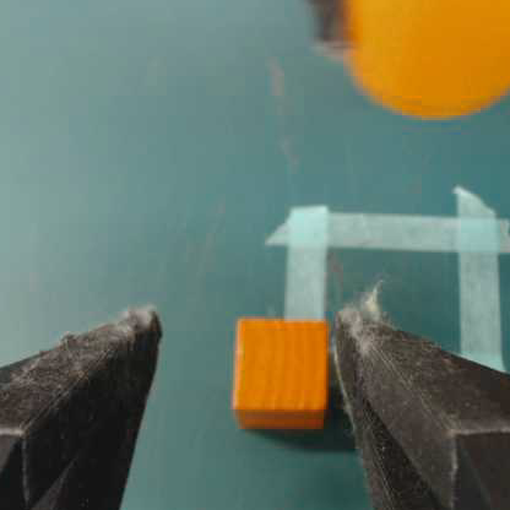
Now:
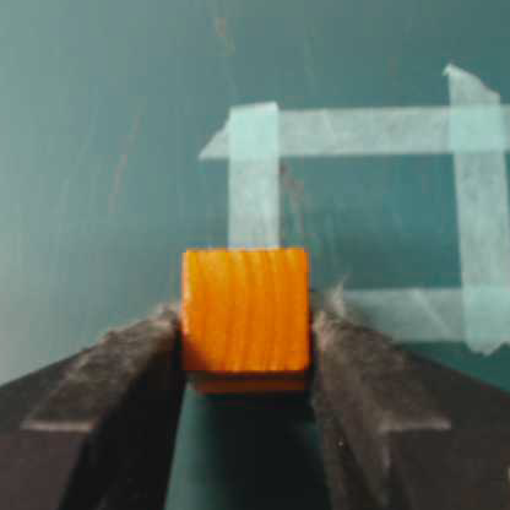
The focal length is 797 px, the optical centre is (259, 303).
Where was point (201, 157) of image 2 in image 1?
[267, 244]
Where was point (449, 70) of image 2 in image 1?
[458, 191]
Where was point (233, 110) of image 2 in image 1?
[293, 211]
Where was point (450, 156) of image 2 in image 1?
[456, 254]
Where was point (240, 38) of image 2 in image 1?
[301, 157]
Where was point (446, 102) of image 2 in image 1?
[455, 214]
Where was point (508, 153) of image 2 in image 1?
[500, 255]
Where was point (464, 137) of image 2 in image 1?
[466, 241]
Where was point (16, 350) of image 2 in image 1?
hidden
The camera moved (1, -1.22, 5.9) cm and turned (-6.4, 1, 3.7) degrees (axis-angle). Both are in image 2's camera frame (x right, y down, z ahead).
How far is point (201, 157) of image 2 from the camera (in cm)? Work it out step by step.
In image 1: (267, 244)
Lens distortion: small
Without the rotation = (267, 244) rotated by (6.4, -1, -3.7) degrees = (246, 153)
Parallax in x = 246 - 201 = 45 px
Pixels from centre = 246 - 259 = -13 px
Depth = (focal length * move right - pixels from centre * move ahead) / parallax = (797 * 1 - (-13) * 5.9) / 45 = (797 - (-76.7)) / 45 = 873.7 / 45 = 19.4 cm
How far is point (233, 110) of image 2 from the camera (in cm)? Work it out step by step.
In image 1: (293, 211)
Lens distortion: small
Without the rotation = (293, 211) rotated by (6.4, -1, -3.7) degrees = (271, 118)
Parallax in x = 271 - 233 = 38 px
Pixels from centre = 271 - 259 = 12 px
Depth = (focal length * move right - pixels from centre * move ahead) / parallax = (797 * 1 - 12 * 5.9) / 38 = (797 - 70.8) / 38 = 726.2 / 38 = 19.1 cm
